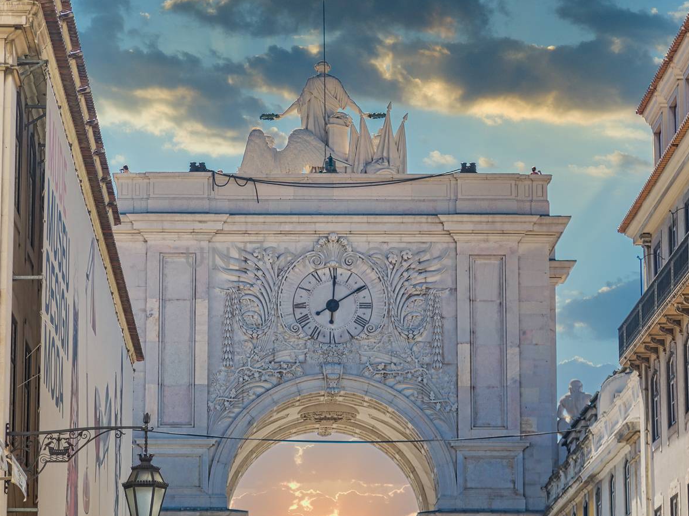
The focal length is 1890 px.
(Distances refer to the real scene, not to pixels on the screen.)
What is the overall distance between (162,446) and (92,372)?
33740 mm

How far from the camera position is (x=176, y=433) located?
66686 millimetres

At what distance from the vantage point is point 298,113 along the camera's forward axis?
7416 cm

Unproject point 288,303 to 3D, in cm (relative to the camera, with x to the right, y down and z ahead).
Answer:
(-203, 166, 6854)

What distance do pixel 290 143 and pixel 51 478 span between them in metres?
47.1

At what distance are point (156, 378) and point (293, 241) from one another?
7.05 meters

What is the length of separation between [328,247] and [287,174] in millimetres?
3289

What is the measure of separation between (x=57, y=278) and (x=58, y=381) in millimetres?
1583

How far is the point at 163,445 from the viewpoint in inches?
2625

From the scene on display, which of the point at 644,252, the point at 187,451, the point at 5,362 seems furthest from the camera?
the point at 187,451

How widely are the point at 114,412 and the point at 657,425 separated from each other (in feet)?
47.1

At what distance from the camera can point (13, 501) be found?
2503 cm

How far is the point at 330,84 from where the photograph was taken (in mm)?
74051

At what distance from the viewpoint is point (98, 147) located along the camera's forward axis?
34.0 meters

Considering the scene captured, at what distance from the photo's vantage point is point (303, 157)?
7185cm

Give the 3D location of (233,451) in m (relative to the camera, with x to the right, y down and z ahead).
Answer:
(-3.98, 6.94, 67.53)

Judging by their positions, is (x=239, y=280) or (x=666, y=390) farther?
(x=239, y=280)

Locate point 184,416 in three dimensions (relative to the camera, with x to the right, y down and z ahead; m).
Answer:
(-5.69, 5.64, 67.06)

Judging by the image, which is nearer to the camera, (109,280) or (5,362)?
(5,362)

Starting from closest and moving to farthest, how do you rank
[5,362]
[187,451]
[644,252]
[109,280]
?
[5,362]
[109,280]
[644,252]
[187,451]

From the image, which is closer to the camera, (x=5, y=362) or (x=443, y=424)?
(x=5, y=362)

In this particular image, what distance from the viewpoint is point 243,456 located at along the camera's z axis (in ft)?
241

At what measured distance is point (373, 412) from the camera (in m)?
71.4
